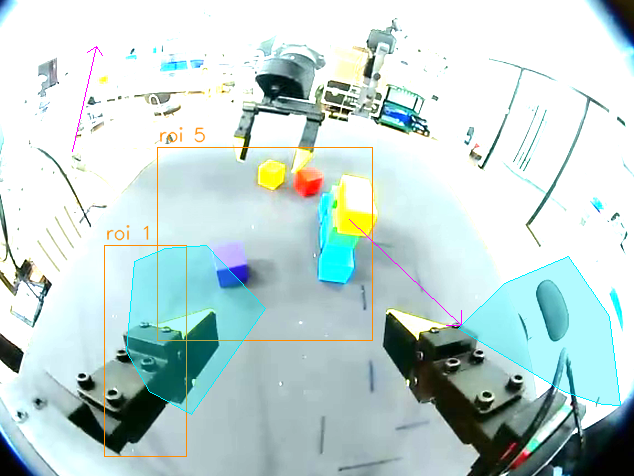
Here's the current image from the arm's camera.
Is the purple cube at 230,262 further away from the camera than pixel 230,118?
nope

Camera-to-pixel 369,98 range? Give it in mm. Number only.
2211

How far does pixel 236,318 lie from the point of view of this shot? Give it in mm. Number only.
200

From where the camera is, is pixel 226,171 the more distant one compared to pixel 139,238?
yep

